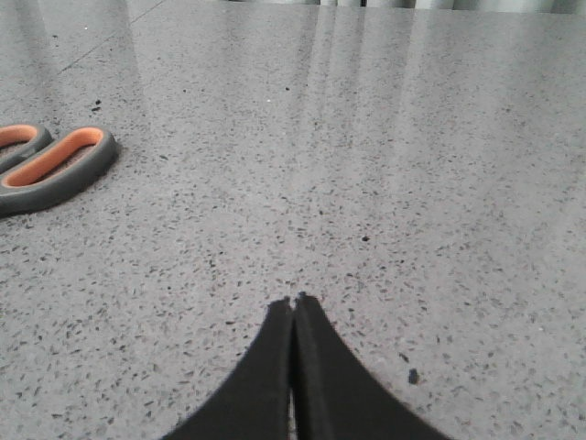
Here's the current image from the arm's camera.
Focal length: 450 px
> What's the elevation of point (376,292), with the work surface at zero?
0.0 cm
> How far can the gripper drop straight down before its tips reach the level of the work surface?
3.9 cm
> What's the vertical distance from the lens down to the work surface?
13.5 cm
